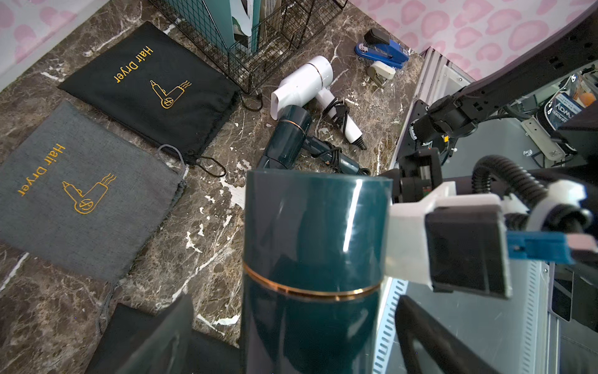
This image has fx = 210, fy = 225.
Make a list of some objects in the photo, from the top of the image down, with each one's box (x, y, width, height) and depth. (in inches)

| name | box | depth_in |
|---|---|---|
| black wire basket | [150, 0, 198, 94] | 20.4 |
| black drawstring bag | [59, 22, 181, 143] | 16.0 |
| blue stapler | [355, 28, 54, 41] | 21.9 |
| white hair dryer | [271, 56, 96, 94] | 17.3 |
| gray drawstring bag | [0, 102, 185, 180] | 13.4 |

